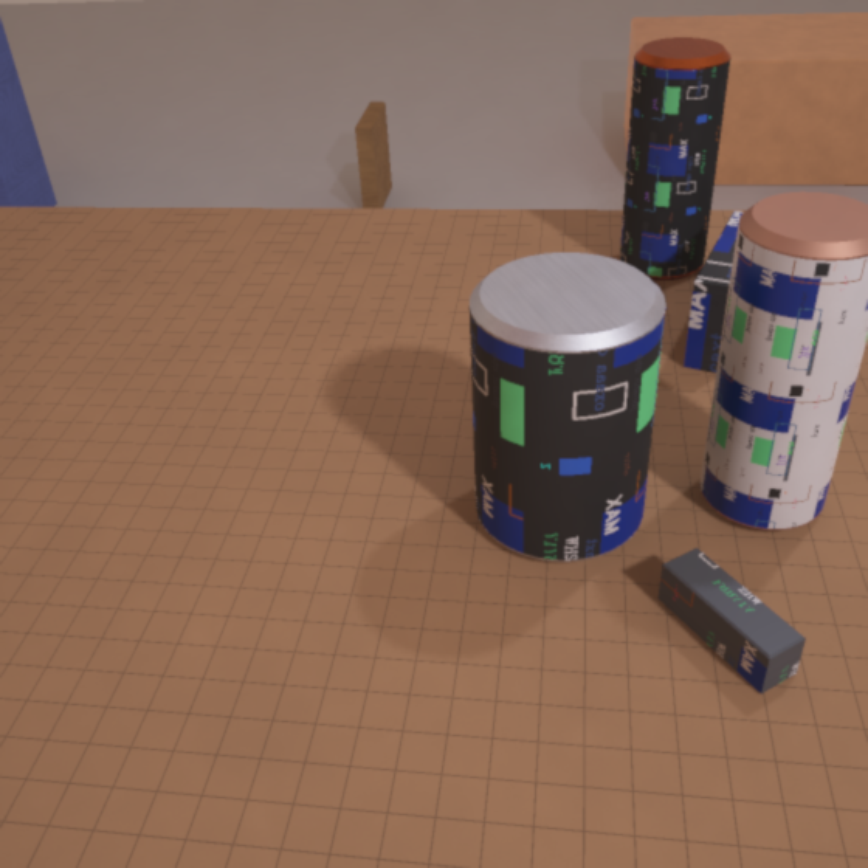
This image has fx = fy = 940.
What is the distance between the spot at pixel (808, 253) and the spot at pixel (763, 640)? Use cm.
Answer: 13.6
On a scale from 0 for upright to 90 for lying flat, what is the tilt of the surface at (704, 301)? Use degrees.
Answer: 0
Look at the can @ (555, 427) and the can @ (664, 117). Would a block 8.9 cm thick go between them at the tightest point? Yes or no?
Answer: Yes
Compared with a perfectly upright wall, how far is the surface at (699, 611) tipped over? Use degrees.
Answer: 0
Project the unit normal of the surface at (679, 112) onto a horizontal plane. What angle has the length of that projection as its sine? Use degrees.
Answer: 90
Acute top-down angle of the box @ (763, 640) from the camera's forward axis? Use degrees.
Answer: 28
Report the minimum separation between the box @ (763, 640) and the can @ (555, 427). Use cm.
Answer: 2.8
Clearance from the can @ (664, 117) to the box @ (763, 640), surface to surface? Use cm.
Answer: 26.0
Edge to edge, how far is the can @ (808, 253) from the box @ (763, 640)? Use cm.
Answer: 4.0
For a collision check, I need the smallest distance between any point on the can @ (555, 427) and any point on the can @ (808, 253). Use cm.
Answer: 2.7
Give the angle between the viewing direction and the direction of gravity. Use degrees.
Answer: 54
